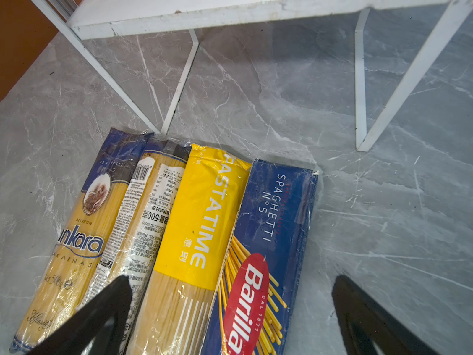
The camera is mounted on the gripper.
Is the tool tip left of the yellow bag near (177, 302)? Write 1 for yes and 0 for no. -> 0
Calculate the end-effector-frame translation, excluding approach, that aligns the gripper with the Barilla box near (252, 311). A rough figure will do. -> right by 2 cm, down by 9 cm
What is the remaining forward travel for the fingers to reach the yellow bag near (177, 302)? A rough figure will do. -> 6 cm
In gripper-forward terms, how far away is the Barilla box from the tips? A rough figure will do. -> 4 cm
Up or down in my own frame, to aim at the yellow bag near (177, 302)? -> down
